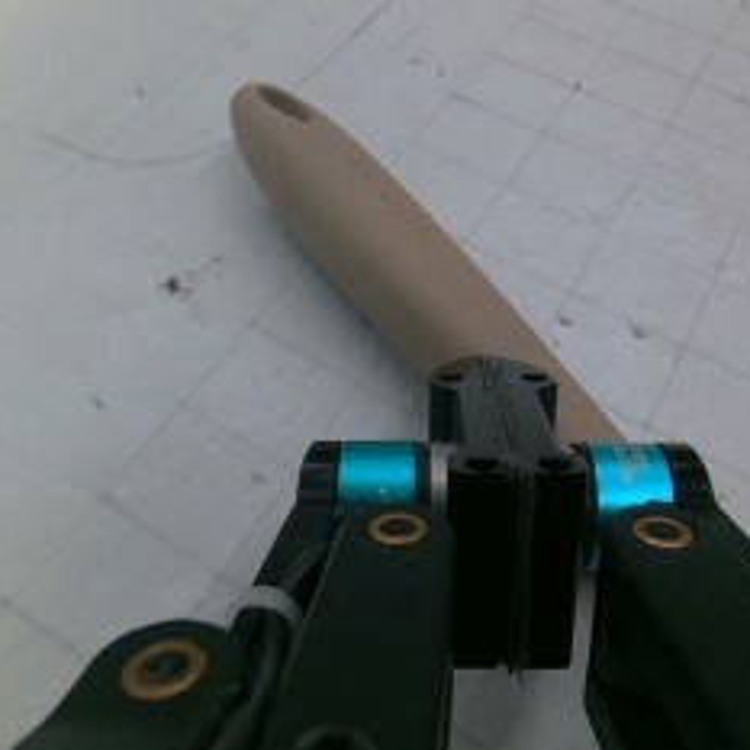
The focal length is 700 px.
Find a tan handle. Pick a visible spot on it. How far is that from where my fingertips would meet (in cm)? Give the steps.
Where the fingertips would meet: pixel (478, 432), depth ≈ 11.4 cm
Tan handle: pixel (381, 249), depth ≈ 11.2 cm
Forward = object depth - fingertip depth = 11.2 - 11.4 = -0.2 cm
Right of the fingertips ≈ -1.6 cm
Down from the fingertips ≈ -2.9 cm
Total distance = sqrt(forward^2 + right^2 + down^2) = sqrt((-0.2)^2 + (-1.6)^2 + (-2.9)^2) = 3.3 cm
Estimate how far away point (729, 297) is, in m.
0.14
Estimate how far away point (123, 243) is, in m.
0.14
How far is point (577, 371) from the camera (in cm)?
12.9
